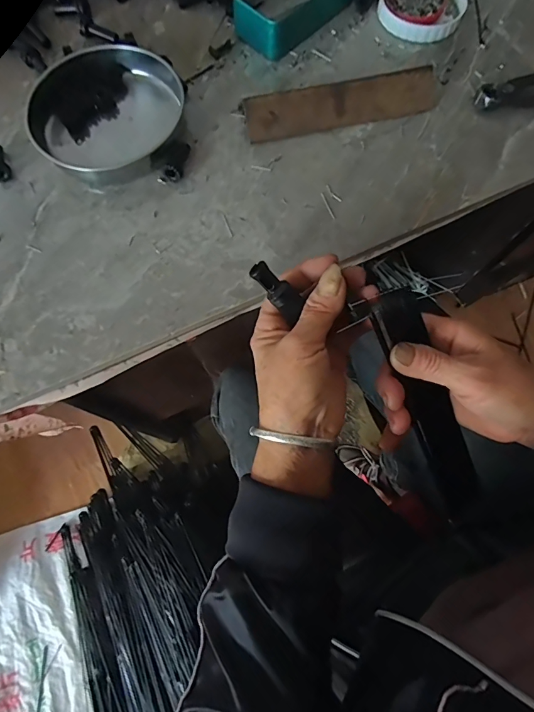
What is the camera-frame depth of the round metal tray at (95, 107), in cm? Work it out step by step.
Opposite edges: (25, 116), (182, 115)
Real size across the line of sight ≈ 14.8 cm
Apparent size = √((182 − 25)² + (116 − 115)²) = 157 px
Focal length ≈ 400 px
Distance from the camera = focal length × real size ÷ apparent size = 400 × 14.8 ÷ 157 = 37.7 cm
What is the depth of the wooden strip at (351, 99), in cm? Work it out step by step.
Opposite edges: (245, 122), (437, 86)
Real size across the line of sight ≈ 18.3 cm
Apparent size = √((437 − 245)² + (122 − 86)²) = 195 px
Distance from the camera = focal length × real size ÷ apparent size = 400 × 18.3 ÷ 195 = 37.5 cm
